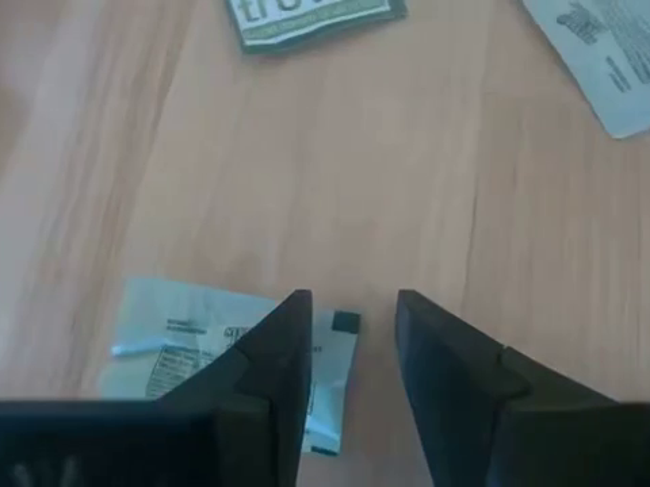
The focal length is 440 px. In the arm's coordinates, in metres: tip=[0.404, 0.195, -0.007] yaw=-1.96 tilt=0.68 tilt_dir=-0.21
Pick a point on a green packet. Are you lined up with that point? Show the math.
Green packet: at (278, 25)
Where the gripper would land, going straight down: (361, 318)
Offset right in the picture ≈ -0.022 m
Offset up in the picture ≈ 0.088 m
Picture right, in the arm's axes = (cos(yaw), sin(yaw)) = (cos(-1.96), sin(-1.96)) = (-0.379, -0.925)
Picture up, in the arm's axes = (-sin(yaw), cos(yaw)) = (0.925, -0.379)
Move = offset right · picture right + offset up · picture up = -0.022 · (-0.379, -0.925) + 0.088 · (0.925, -0.379) = (0.090, -0.013) m
New position = tip + move = (0.404, 0.195) + (0.090, -0.013) = (0.494, 0.182) m
Length of the move = √(0.090² + (-0.013)²) = 0.091 m
Lined up (within 0.02 m)? 0.091 ≥ 0.02, so no
